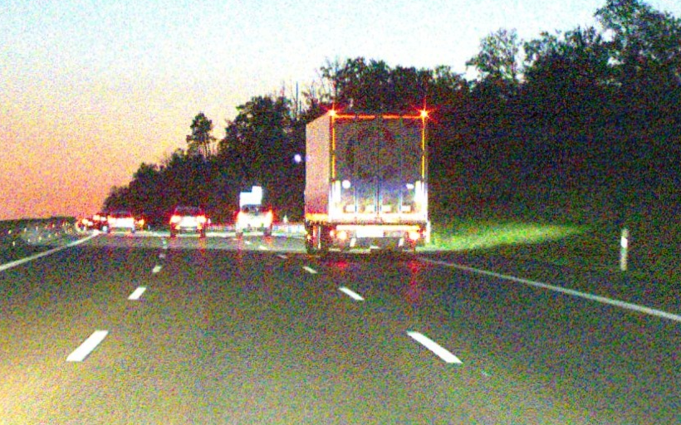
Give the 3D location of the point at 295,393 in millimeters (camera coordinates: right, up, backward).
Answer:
(-319, -1276, -20197)

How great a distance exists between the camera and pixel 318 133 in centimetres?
7426

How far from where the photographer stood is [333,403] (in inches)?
759

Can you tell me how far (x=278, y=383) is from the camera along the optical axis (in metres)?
21.3

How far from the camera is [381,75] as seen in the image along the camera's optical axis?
74.3 meters

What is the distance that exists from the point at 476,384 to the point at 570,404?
2383mm

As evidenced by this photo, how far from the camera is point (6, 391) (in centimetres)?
2014

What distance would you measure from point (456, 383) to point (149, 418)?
404cm

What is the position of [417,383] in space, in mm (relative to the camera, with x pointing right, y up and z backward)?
(572, -1276, -21293)

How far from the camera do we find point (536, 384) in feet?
69.4

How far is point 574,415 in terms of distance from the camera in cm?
1813

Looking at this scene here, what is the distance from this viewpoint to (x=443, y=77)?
74.2m

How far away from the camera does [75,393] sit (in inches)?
794

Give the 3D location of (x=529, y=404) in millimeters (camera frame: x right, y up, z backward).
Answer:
(1257, -1271, -18943)
